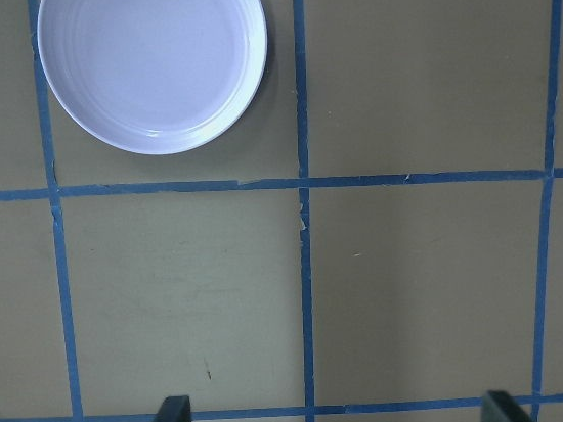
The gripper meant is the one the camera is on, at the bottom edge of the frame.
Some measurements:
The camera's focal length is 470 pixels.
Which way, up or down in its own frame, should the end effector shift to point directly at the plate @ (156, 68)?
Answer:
Up
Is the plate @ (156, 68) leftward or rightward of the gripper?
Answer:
Left
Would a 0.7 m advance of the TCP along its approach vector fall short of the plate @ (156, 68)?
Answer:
No
